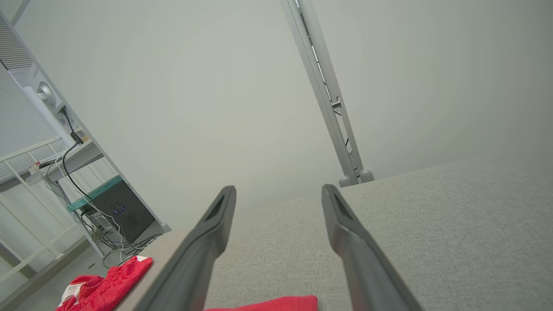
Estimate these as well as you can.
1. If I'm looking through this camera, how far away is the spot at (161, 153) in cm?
89.9 centimetres
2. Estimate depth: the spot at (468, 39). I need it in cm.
49.4 centimetres
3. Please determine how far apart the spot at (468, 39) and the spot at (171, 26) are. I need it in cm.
82.4 centimetres
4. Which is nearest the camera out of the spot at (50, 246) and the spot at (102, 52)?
The spot at (102, 52)
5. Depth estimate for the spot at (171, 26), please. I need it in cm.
66.3 centimetres
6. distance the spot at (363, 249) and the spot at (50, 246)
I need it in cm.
267.4 centimetres
